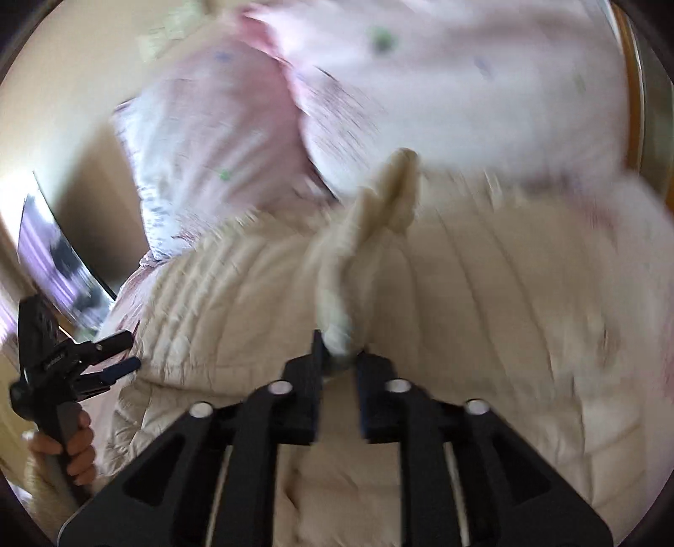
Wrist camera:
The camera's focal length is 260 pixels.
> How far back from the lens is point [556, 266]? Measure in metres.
0.149
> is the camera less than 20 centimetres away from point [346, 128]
No.
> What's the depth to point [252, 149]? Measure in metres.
0.332
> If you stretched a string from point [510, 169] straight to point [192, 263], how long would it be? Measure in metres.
0.430
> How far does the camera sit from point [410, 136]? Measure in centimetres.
26.5
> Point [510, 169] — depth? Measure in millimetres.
249
